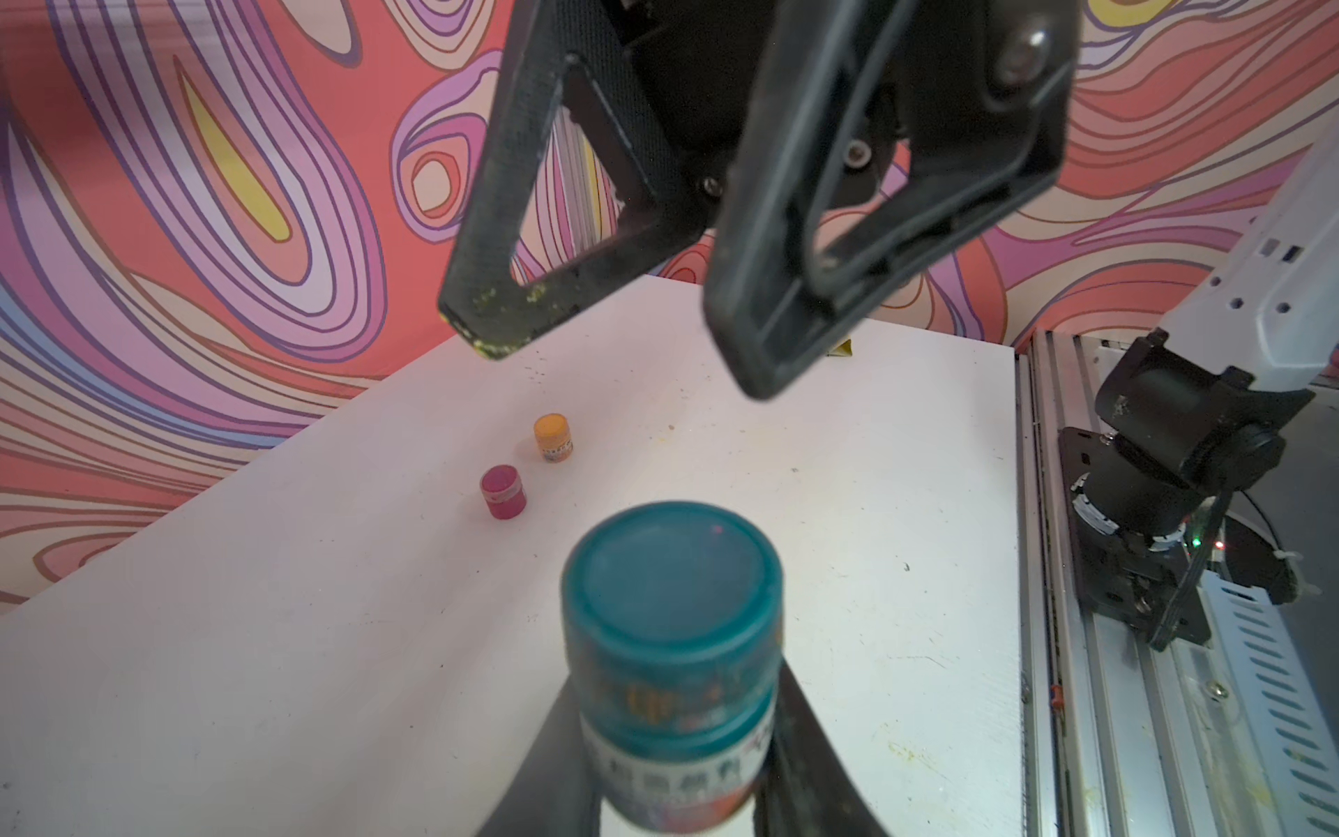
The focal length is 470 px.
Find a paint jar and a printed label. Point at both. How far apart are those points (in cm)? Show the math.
Paint jar: pixel (671, 577), depth ≈ 7.0 cm
Printed label: pixel (653, 782), depth ≈ 6.5 cm
Gap across the image ≈ 2.5 cm
Depth gap = 7.0 - 6.5 = 0.5 cm
Distance = √(gap across the image² + depth gap²) = √(2.5² + 0.5²) = 2.5 cm
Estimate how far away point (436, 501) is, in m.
0.44
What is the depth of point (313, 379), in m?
0.55
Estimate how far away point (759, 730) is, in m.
0.07
